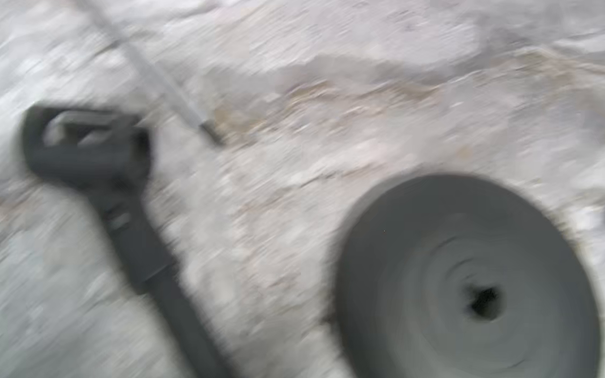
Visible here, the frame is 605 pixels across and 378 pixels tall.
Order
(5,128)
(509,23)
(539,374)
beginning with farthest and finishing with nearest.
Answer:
(509,23) → (5,128) → (539,374)

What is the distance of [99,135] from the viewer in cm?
15.6

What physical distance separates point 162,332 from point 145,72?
129 mm

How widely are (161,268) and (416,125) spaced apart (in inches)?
5.58

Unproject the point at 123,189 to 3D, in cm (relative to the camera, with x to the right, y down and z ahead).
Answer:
(-7.6, 0.0, 15.2)

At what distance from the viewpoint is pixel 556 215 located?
7.14 inches

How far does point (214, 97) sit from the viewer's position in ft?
0.642

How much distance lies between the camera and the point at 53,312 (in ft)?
0.513

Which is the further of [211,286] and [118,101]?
[118,101]

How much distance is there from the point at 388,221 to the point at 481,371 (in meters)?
0.066

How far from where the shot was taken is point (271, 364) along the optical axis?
0.152 meters

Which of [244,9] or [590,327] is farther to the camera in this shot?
[244,9]

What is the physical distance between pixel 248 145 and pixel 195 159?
0.027 meters

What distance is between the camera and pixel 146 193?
0.176 m

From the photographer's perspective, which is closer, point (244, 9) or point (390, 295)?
point (390, 295)

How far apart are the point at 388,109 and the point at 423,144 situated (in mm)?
26

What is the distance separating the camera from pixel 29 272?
162 mm

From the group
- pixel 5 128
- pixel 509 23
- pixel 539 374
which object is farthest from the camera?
pixel 509 23

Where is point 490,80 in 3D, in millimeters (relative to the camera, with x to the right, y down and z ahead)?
(104, -56, 206)

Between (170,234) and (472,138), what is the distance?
0.160 m

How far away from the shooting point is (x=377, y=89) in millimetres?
201

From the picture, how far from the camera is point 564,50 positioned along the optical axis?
0.214 m

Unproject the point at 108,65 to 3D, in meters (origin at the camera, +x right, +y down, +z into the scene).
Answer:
(-0.108, -0.063, 0.200)
